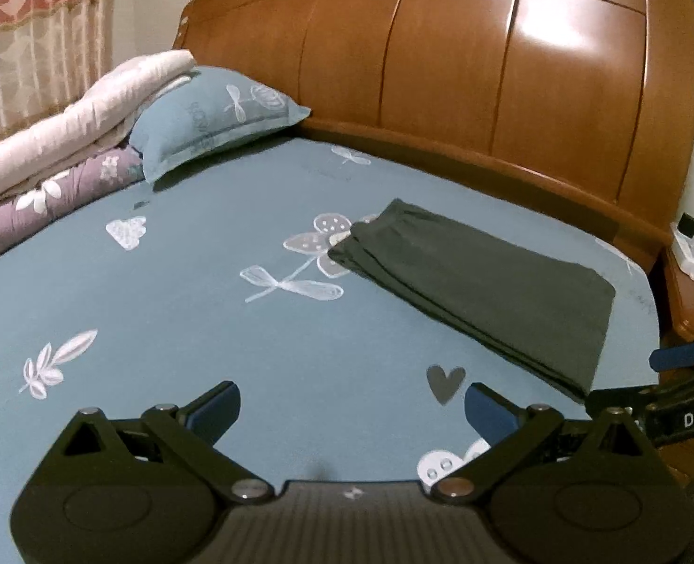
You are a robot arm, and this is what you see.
Question: Based on this photo, what's the distance between the blue patterned bed sheet at (x=192, y=315) and the dark green garment at (x=479, y=287) in centimeters?
Answer: 31.9

Question: please estimate depth for the blue pillow at (x=216, y=113)
[centimeters]
Answer: 66.6

Question: Estimate the distance between the camera and the blue patterned bed sheet at (x=192, y=315). [centimeters]
Answer: 34.3

Question: The dark green garment at (x=479, y=287) is how far from the camera in centimeters?
Answer: 38.5

